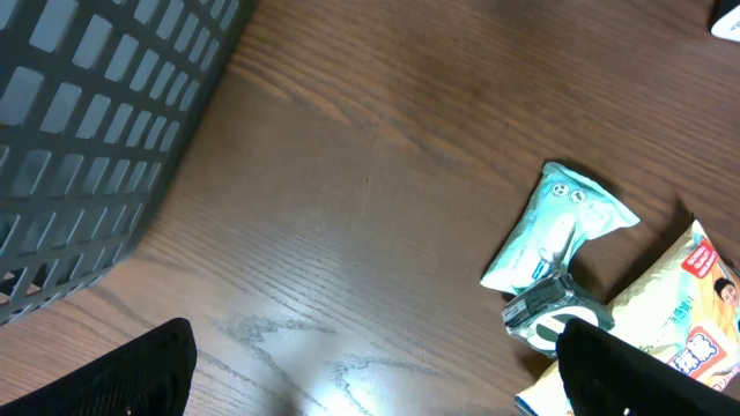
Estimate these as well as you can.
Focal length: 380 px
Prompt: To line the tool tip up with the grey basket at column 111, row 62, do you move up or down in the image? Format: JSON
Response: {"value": "up"}

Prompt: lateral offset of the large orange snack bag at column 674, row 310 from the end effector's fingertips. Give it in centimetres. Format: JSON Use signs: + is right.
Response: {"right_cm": 24}

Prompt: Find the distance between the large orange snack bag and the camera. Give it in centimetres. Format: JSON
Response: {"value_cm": 29}

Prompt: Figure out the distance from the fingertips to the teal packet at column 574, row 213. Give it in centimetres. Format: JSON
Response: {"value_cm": 27}

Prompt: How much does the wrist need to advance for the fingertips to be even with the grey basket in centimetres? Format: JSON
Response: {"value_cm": 13}

